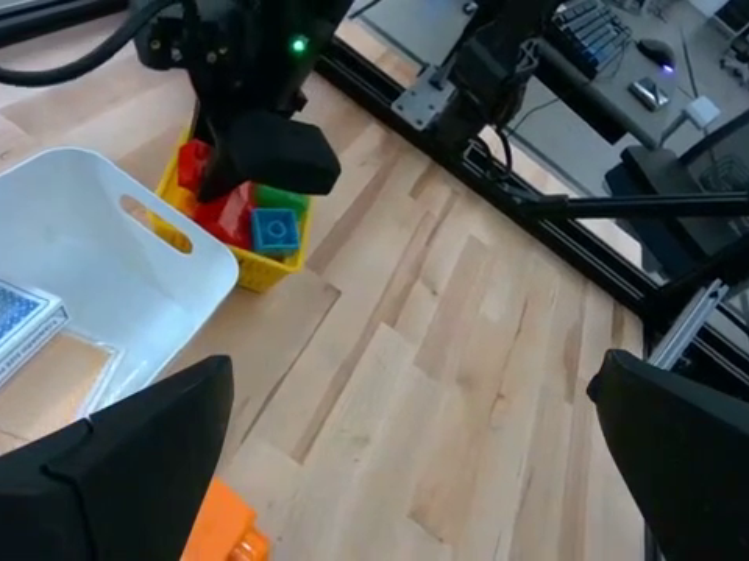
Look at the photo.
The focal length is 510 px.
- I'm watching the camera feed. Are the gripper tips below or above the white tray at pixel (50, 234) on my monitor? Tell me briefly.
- The gripper tips appear below the white tray at pixel (50, 234) in the photo.
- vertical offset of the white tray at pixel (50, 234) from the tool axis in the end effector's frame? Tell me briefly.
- The gripper should go 29 mm down.
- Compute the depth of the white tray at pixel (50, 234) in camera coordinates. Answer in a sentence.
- By my estimate, the white tray at pixel (50, 234) is 342 mm from the camera.
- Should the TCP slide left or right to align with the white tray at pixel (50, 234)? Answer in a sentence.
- Compared with the jaws, the white tray at pixel (50, 234) is off to the left.
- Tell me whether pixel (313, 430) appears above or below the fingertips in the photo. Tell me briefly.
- Pixel (313, 430) appears below the fingertips in the photo.
